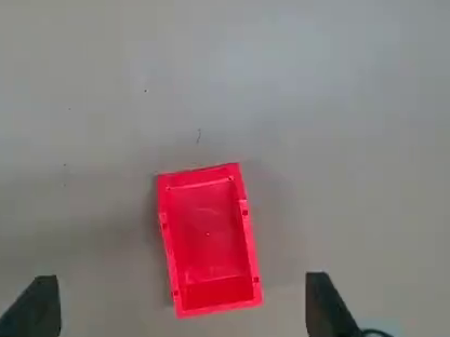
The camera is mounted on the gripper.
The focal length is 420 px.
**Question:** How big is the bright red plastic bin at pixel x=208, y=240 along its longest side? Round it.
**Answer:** 19 centimetres

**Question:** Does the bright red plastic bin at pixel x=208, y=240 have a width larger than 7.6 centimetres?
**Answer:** yes

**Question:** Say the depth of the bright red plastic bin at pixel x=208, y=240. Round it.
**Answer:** 59 centimetres

